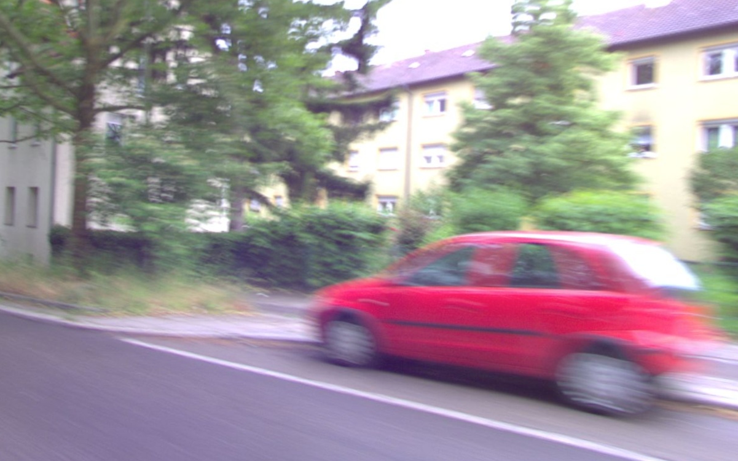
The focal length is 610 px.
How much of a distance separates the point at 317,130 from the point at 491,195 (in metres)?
4.59

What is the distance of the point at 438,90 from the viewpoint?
33707 millimetres

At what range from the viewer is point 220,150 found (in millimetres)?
10087

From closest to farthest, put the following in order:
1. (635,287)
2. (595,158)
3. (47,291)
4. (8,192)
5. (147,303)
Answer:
1. (635,287)
2. (147,303)
3. (47,291)
4. (595,158)
5. (8,192)

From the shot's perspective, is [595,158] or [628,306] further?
[595,158]

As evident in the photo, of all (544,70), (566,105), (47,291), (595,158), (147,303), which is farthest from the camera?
(544,70)

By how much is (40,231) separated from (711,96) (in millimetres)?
26092

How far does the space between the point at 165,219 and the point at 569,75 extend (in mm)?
10997

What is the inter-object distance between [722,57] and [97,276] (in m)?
27.9

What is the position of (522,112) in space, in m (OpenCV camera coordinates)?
(3.79, -2.90, 15.81)

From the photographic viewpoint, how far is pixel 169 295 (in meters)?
9.66

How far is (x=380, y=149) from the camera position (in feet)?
120

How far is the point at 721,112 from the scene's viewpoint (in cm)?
2429

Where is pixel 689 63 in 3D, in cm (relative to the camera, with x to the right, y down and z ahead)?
(1232, -633, 2504)

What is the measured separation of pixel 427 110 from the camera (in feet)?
114

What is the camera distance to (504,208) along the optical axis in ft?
43.5

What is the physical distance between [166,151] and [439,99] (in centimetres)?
2605

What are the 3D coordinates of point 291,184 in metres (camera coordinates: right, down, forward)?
(-2.93, -1.68, 22.62)

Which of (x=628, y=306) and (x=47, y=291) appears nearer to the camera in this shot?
(x=628, y=306)

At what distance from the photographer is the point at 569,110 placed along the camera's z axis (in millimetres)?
15338

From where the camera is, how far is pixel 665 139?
25612mm

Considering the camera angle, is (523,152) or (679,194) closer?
(523,152)

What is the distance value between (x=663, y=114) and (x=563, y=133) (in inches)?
507
